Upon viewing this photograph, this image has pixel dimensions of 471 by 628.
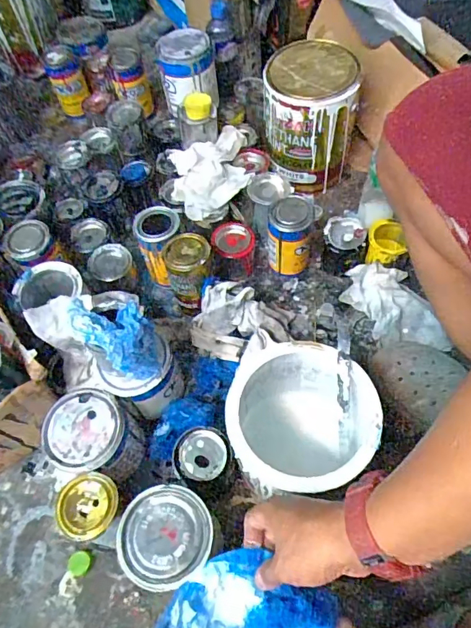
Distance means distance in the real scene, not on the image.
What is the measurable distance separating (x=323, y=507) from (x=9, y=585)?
0.477 m

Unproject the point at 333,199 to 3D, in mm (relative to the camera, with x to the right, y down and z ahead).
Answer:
(193, -226, 919)

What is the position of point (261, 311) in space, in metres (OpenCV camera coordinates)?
(0.040, -0.003, 0.716)

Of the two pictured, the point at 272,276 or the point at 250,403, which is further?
the point at 272,276

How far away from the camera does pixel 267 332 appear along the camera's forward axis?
701 mm

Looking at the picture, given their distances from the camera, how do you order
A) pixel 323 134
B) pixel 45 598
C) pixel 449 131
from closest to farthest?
pixel 449 131, pixel 45 598, pixel 323 134

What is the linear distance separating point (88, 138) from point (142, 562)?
79.0 centimetres

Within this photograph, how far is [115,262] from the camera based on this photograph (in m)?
0.780

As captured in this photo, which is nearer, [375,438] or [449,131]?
[449,131]

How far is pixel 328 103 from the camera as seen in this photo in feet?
2.422

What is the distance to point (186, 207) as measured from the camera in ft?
2.636

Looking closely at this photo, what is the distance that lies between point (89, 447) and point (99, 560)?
17.5 cm

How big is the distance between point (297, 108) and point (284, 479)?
1.884 feet

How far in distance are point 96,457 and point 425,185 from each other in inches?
18.18

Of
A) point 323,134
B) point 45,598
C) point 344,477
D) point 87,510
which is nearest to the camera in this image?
point 344,477

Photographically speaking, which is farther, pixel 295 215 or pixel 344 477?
pixel 295 215

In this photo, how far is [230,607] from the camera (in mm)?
454

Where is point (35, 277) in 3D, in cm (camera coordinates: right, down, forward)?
(-30.8, -5.7, 71.5)

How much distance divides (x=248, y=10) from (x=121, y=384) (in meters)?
0.769

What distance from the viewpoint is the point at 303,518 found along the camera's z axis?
0.396 metres

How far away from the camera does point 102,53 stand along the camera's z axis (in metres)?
0.981

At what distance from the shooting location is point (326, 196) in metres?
0.914

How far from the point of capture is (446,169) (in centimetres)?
36.4
